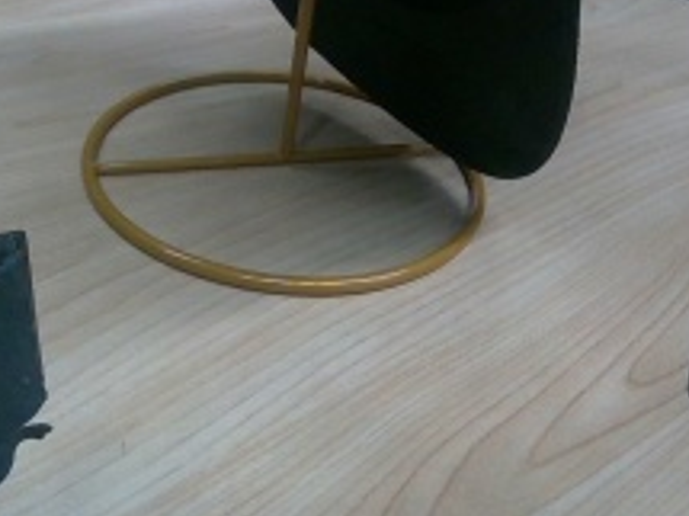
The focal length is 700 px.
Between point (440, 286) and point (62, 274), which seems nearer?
point (62, 274)

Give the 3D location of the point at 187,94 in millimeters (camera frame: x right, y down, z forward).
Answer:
(-74, -76, 319)

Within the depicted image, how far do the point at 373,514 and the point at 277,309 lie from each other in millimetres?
72

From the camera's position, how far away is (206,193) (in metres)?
0.258

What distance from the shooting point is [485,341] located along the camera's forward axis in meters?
0.219

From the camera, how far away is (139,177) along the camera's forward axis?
25.9 centimetres

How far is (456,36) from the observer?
0.208 meters

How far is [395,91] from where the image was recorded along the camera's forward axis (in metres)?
0.251

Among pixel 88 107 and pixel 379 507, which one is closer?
pixel 379 507

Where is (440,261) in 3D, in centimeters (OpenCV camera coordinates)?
(3.3, 0.1, 24.3)

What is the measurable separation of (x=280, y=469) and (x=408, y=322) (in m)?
0.068

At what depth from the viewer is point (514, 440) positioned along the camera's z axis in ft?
0.625

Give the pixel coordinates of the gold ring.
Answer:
(280,280)

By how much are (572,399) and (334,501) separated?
8.0 cm

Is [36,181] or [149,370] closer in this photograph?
[149,370]

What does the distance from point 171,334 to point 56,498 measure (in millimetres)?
57

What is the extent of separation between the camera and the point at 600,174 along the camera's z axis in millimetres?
316

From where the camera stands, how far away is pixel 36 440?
166 mm
